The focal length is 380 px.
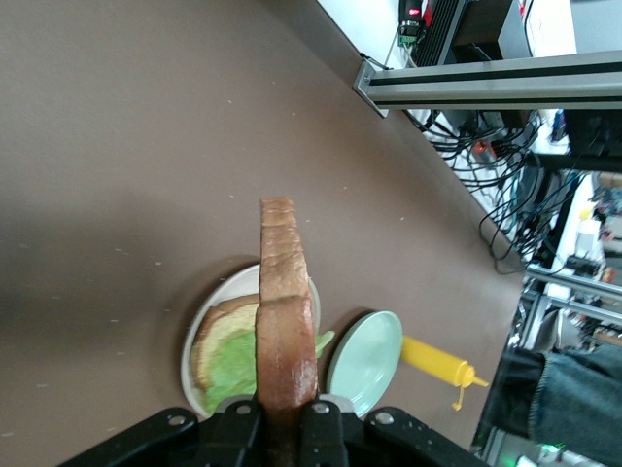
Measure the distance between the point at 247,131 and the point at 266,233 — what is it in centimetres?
25.9

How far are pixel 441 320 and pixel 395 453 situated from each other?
34.78 inches

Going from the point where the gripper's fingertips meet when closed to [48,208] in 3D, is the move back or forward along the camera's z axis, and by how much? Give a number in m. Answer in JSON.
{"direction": "forward", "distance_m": 0.124}

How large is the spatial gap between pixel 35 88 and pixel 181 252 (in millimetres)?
177

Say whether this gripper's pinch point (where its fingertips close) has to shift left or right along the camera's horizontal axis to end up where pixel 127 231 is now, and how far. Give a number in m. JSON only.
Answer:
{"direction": "left", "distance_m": 0.157}

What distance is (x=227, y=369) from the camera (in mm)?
405

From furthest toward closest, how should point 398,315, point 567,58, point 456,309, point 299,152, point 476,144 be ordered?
point 456,309 > point 476,144 > point 398,315 > point 299,152 > point 567,58

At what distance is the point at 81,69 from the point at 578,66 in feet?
1.420

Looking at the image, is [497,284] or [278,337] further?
[497,284]

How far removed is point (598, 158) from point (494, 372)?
2.820 ft

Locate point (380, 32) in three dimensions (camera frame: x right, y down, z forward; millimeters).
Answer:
(93, -287, 524)

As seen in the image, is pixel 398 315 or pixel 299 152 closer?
pixel 299 152

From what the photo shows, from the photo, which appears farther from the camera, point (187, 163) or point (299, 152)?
point (299, 152)

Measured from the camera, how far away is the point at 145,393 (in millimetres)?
384

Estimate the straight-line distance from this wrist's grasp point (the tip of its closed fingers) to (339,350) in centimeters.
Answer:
45.5

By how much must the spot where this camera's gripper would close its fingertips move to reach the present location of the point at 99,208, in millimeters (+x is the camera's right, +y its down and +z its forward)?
(-171, -87, 150)

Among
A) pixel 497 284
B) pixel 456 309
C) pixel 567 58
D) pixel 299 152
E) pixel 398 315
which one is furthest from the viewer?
pixel 497 284

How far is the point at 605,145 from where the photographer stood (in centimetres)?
91.4

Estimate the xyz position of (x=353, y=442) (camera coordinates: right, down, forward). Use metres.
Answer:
(0.011, 0.058, 0.107)

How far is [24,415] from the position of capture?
30.8 centimetres

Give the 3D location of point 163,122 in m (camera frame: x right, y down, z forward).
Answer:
(-0.135, -0.104, 0.336)

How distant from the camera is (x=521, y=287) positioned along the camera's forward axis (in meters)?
1.422

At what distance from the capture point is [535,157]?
3.210 ft

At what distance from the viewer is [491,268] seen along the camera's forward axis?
1105 mm

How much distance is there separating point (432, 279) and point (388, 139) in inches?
14.68

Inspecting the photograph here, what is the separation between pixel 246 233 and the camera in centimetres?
43.1

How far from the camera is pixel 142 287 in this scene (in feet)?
1.171
